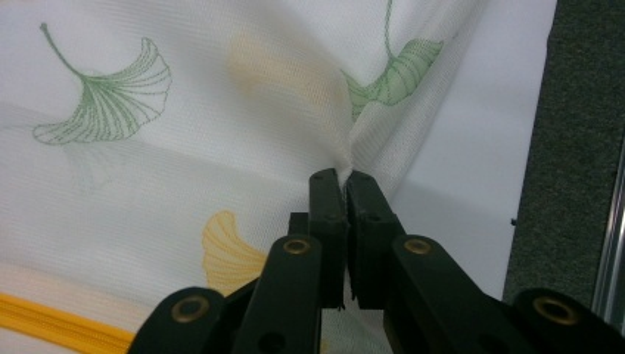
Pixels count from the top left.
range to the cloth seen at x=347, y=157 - 10cm
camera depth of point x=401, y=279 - 7cm
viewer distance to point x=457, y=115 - 12cm
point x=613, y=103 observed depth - 72cm
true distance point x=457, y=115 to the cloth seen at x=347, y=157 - 5cm
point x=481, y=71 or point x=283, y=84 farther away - point x=481, y=71
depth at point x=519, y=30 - 13cm
